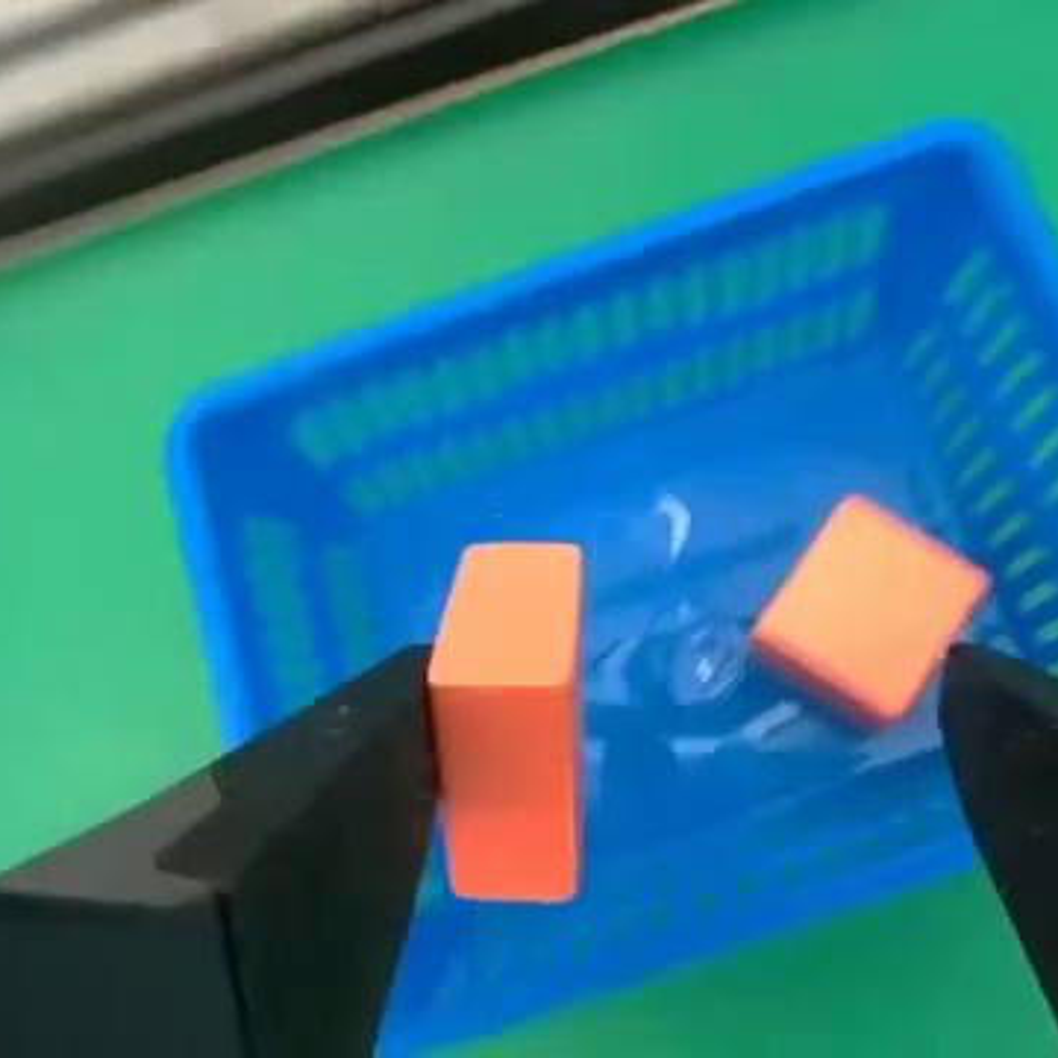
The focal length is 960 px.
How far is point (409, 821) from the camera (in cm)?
9.2
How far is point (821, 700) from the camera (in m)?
0.192
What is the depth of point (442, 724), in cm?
9.6
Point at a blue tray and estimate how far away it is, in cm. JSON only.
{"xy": [821, 342], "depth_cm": 20.5}
